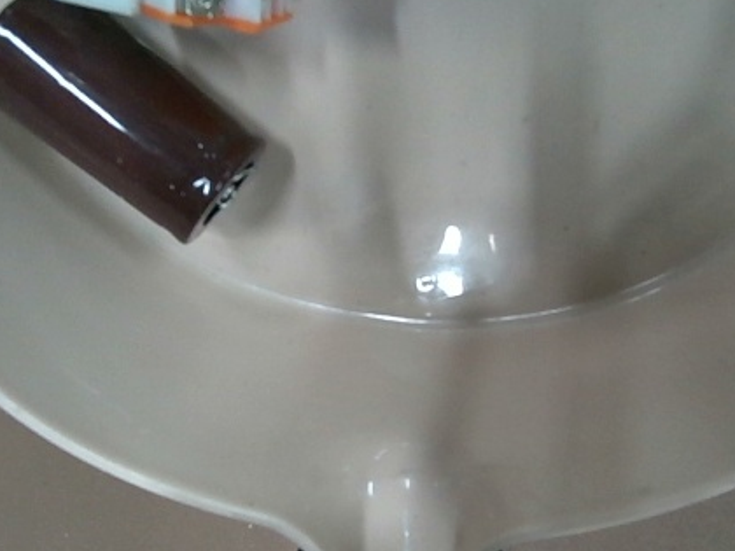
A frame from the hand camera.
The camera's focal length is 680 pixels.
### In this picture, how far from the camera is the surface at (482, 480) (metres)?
0.136 metres

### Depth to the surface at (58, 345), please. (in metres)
0.141 metres

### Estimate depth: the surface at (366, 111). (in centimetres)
16.0 centimetres

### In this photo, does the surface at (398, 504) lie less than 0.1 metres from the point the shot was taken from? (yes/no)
no

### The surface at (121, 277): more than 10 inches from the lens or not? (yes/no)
no

